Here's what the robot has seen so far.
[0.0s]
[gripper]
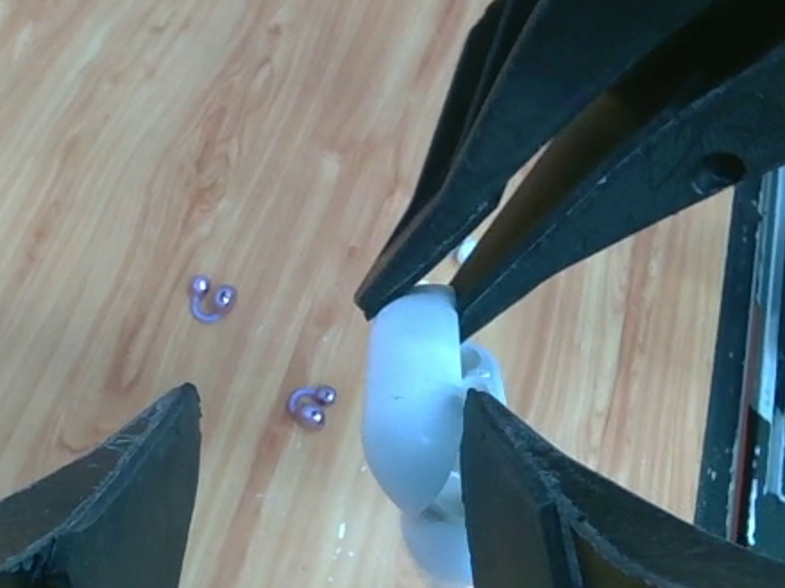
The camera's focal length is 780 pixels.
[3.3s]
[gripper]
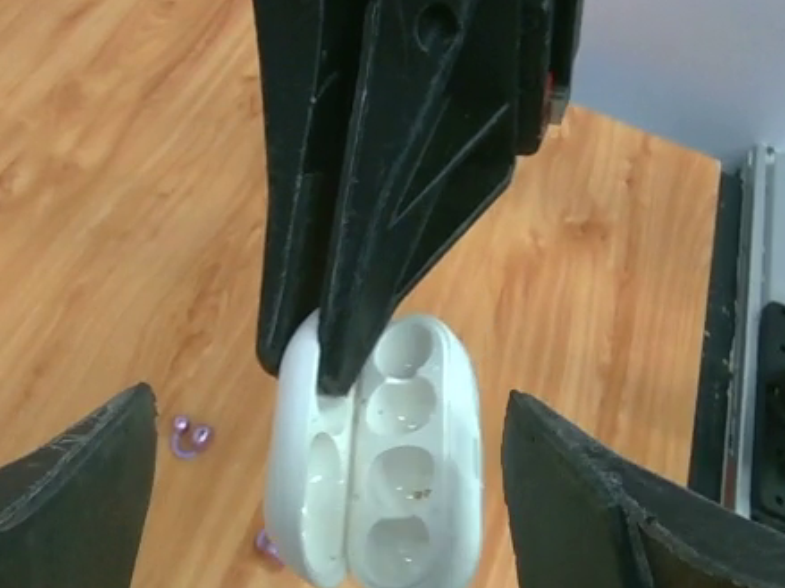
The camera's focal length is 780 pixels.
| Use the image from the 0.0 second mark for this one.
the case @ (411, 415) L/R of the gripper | Right. |
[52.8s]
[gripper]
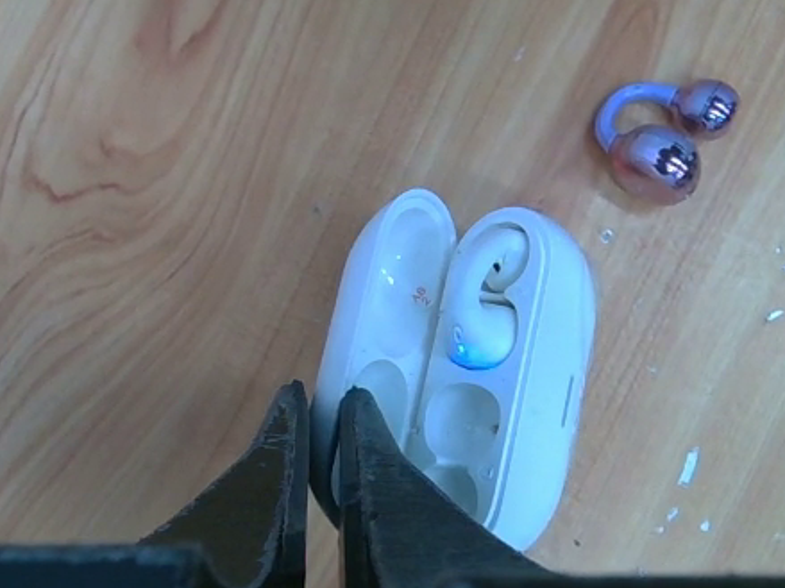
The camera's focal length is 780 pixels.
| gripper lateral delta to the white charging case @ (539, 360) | Right by 3.8 cm. |
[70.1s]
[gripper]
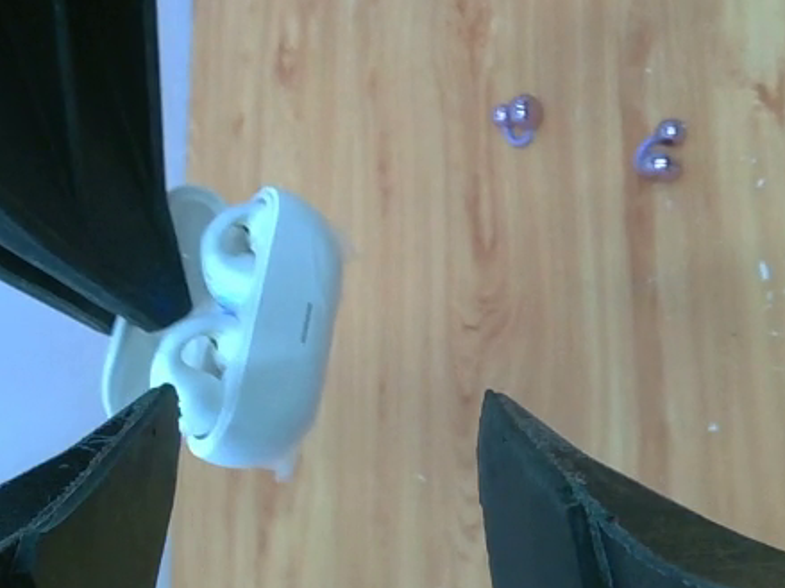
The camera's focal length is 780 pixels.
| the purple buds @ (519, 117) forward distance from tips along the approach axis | 26.5 cm. |
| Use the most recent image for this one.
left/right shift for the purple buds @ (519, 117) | Right by 9.9 cm. |
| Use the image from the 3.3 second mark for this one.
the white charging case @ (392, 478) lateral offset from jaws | Right by 1.3 cm. |
